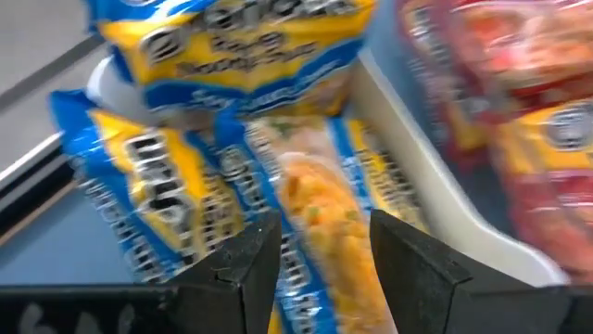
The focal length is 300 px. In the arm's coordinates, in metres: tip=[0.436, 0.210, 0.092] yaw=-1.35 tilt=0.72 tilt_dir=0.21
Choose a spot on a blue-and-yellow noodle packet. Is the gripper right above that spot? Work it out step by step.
Blue-and-yellow noodle packet: at (315, 186)
Spot straight below the gripper: (326, 222)
Error right in the image ≈ -0.004 m
Error up in the image ≈ 0.014 m
Image right, in the arm's axes = (cos(yaw), sin(yaw)) = (cos(-1.35), sin(-1.35)) = (0.219, -0.976)
Image up, in the arm's axes = (-sin(yaw), cos(yaw)) = (0.976, 0.219)
Move = error right × image right + error up × image up = -0.004 × (0.219, -0.976) + 0.014 × (0.976, 0.219) = (0.013, 0.007) m
Goal = tip + move = (0.436, 0.210) + (0.013, 0.007) = (0.449, 0.217) m
Distance to move = √(0.013² + 0.007²) = 0.015 m
Lined up (within 0.02 m)? 0.015 < 0.02, so yes
